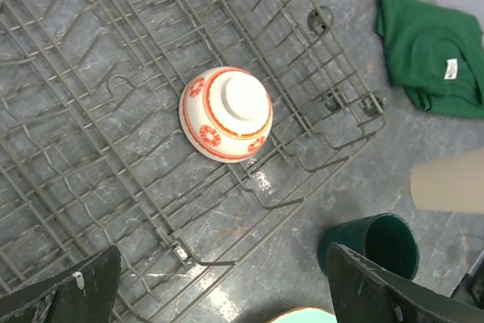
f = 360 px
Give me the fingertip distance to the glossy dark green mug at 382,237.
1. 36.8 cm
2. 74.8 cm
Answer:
1
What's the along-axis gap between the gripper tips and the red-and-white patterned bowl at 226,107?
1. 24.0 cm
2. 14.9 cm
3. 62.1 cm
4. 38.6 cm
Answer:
1
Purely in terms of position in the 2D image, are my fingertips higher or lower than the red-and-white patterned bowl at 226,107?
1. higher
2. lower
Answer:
2
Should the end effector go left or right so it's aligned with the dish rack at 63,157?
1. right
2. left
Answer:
2
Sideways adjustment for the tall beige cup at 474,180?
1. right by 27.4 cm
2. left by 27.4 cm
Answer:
1
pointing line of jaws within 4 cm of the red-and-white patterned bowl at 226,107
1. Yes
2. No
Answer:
2
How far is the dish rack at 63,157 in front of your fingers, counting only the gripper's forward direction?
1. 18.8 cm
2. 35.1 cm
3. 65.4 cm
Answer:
1
